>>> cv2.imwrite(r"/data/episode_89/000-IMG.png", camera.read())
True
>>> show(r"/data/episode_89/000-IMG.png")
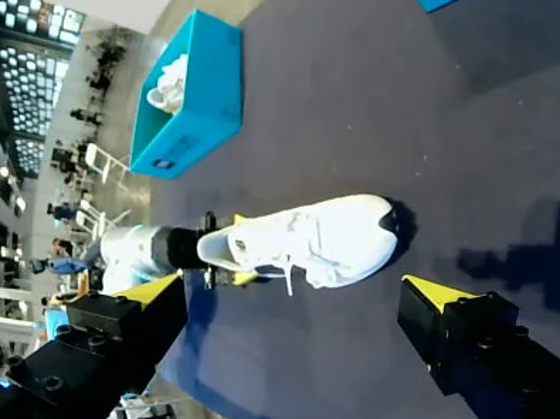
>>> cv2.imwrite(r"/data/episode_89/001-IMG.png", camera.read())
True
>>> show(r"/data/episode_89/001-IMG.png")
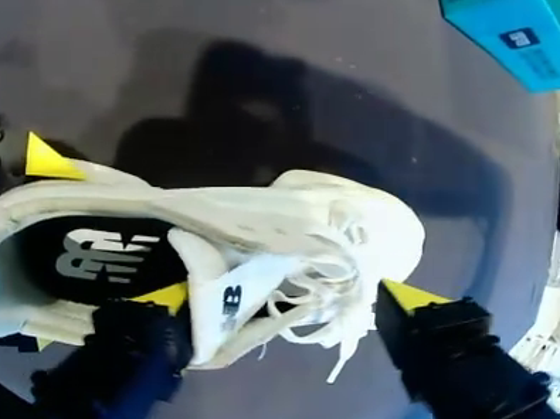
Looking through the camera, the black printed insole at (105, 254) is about 0.5 feet away.
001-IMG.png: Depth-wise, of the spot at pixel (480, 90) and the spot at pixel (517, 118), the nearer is the spot at pixel (480, 90).
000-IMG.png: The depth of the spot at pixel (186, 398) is 8.3 feet.
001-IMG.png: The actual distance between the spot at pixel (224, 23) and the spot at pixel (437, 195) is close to 0.9 feet.
